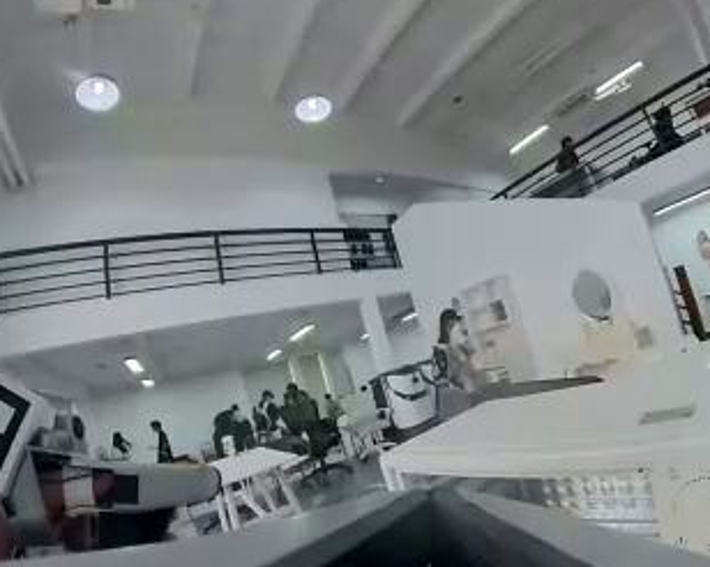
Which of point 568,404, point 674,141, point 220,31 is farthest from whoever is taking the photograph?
point 220,31

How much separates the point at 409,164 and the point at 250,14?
3.941 meters

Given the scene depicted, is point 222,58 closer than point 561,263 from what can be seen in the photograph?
No

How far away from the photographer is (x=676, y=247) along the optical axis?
12.296 feet

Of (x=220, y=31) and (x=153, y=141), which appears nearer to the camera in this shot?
(x=220, y=31)

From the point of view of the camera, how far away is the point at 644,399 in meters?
0.266

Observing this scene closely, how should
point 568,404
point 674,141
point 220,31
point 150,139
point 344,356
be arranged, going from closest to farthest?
point 568,404, point 674,141, point 220,31, point 150,139, point 344,356

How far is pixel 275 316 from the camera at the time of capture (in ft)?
17.827

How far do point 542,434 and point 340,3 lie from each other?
6.152 metres

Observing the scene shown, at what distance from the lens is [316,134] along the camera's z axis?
6518 mm

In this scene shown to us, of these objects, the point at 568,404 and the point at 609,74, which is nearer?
the point at 568,404

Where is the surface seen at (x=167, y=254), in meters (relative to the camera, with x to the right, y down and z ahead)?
(-2.661, -0.434, 4.881)

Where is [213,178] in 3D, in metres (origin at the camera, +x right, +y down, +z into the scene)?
(-2.274, -1.667, 5.542)

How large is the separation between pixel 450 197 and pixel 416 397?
4674mm

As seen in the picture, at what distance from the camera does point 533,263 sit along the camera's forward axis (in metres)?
3.908

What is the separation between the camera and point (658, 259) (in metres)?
2.675

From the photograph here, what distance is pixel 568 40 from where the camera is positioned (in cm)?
491.3

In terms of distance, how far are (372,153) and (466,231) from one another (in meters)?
3.001

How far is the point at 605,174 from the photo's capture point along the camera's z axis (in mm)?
4463

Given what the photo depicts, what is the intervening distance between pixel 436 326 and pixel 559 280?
2208 mm

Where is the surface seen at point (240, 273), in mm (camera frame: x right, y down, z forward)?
(-1689, -165, 5242)

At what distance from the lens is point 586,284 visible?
3.324 metres

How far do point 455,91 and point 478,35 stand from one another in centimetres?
132.3
